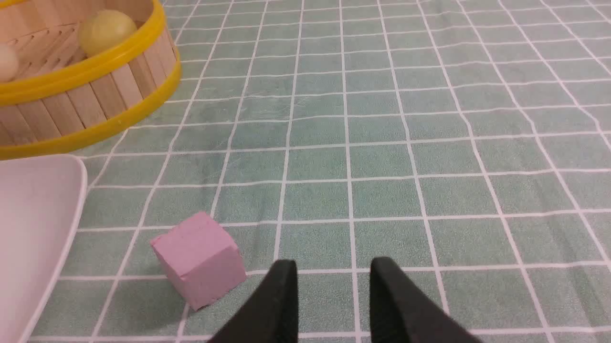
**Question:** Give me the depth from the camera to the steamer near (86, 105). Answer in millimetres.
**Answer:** 357 mm or so.

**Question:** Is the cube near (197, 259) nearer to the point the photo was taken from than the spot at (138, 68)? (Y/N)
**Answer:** Y

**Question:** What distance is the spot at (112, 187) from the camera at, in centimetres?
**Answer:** 33.1 cm from the camera.

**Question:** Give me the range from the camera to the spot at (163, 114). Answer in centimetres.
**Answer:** It's about 40.3 cm away.

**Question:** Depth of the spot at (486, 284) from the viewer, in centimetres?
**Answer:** About 24.5 cm.

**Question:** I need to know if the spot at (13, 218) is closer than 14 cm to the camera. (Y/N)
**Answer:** N

